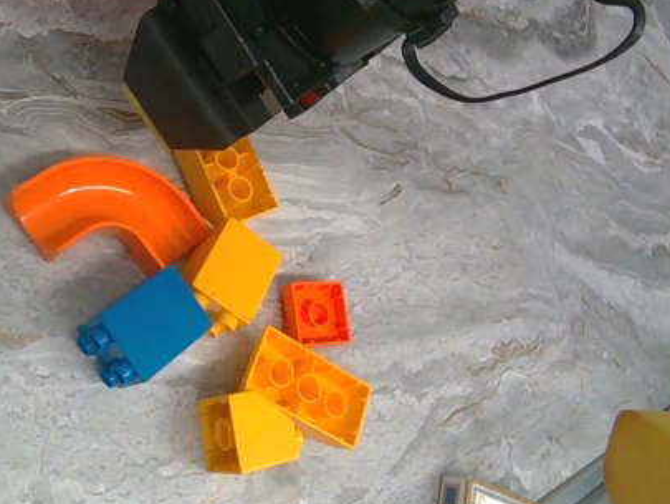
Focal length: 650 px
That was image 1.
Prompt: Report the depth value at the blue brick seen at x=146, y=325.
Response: ~25.2 cm

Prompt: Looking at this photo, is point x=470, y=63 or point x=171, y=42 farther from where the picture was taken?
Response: Point x=470, y=63

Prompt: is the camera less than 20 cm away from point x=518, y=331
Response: No

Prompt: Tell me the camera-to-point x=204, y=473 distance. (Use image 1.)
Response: ~28.5 cm

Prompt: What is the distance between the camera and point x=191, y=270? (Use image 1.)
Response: ~27.8 cm

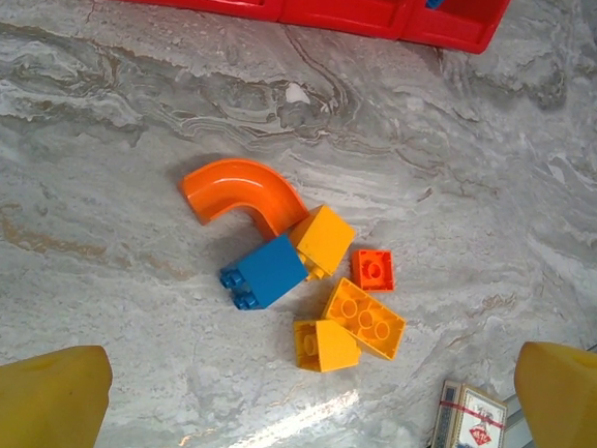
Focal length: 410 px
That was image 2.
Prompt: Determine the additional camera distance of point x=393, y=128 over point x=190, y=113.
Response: ~9.2 cm

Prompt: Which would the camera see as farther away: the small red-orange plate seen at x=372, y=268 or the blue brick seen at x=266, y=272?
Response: The small red-orange plate

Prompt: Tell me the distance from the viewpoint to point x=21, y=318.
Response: ~21.0 cm

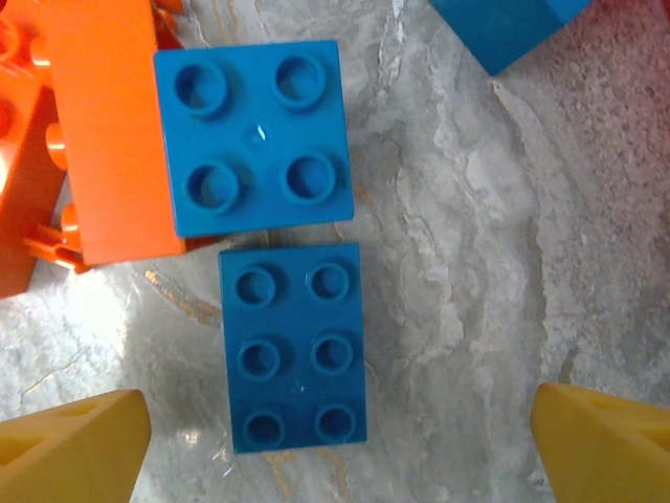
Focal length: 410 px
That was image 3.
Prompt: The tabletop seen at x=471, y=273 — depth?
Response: ~11.6 cm

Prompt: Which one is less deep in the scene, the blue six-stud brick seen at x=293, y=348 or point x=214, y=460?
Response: The blue six-stud brick seen at x=293, y=348

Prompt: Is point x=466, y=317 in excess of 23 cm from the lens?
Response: No

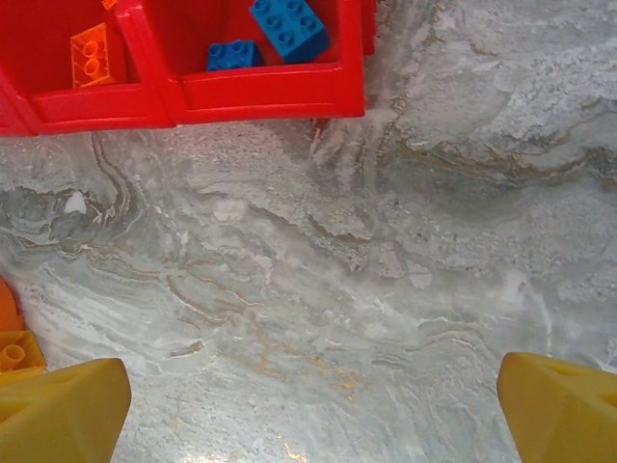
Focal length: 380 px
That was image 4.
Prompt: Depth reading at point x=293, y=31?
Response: ~23.3 cm

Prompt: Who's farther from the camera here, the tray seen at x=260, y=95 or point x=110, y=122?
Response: Point x=110, y=122

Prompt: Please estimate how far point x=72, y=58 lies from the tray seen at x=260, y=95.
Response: ~17.4 cm

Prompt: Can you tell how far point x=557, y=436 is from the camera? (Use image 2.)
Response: ~7.9 cm

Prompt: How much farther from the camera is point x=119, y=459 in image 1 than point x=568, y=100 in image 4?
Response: 6.5 cm

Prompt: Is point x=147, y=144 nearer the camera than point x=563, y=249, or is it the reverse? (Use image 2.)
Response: Point x=147, y=144

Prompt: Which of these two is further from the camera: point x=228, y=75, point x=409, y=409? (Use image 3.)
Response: Point x=409, y=409

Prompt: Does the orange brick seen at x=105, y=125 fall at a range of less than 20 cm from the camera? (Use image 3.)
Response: Yes

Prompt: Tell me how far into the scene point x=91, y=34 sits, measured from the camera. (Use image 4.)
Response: ~28.2 cm

